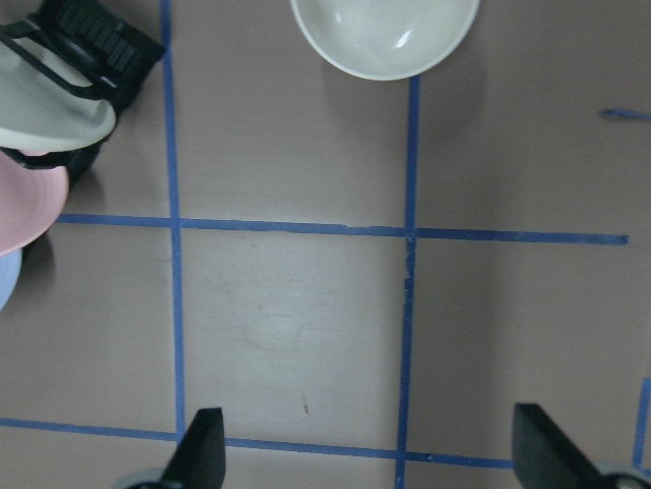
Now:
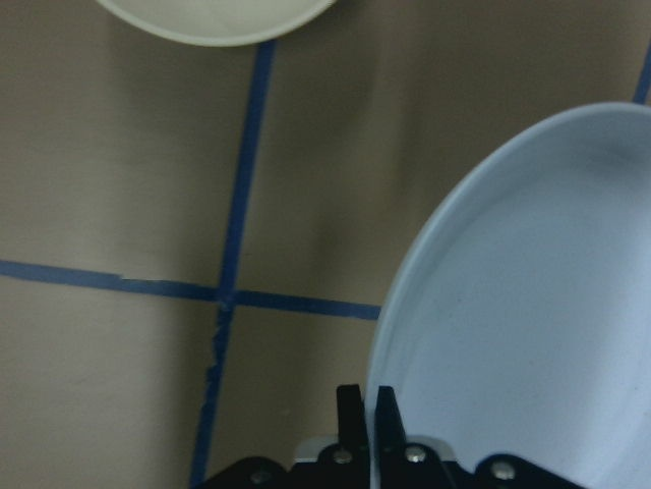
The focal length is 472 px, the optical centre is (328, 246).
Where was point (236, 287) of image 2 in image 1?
[415, 226]
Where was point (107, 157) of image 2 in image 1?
[333, 156]
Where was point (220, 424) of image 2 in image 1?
[415, 317]
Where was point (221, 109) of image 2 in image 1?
[394, 116]
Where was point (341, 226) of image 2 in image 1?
[478, 176]
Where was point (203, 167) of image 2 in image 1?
[388, 153]
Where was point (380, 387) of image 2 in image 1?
on the gripper
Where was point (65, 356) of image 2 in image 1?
[319, 279]
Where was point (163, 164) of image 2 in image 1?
[364, 155]
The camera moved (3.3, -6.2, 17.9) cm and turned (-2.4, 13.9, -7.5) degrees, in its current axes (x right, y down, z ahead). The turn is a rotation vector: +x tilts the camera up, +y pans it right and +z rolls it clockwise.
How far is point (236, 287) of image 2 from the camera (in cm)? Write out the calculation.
Match in image 1: (415, 226)
Lens distortion: small
With the camera's turn undone = (415, 226) rotated by (2.4, -13.9, 7.5) degrees = (303, 211)
Parallax in y = 211 - 287 = -76 px
Pixels from centre = 211 - 246 = -35 px
Depth = (focal length * move down - pixels from centre * move ahead) / parallax = (472 * (-6.2) - (-35) * 17.9) / (-76) = (-2926.4 - (-626.5)) / (-76) = -2299.9 / (-76) = 30.3 cm
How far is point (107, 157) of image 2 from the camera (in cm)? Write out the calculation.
Match in image 1: (333, 156)
Lens distortion: small
With the camera's turn undone = (333, 156) rotated by (2.4, -13.9, 7.5) degrees = (230, 127)
Parallax in x = 230 - 107 = 123 px
Pixels from centre = 230 - 328 = -98 px
Depth = (focal length * move right - pixels from centre * move ahead) / parallax = (472 * 3.3 - (-98) * 17.9) / 123 = (1557.6 - (-1754.2)) / 123 = 3311.8 / 123 = 26.9 cm
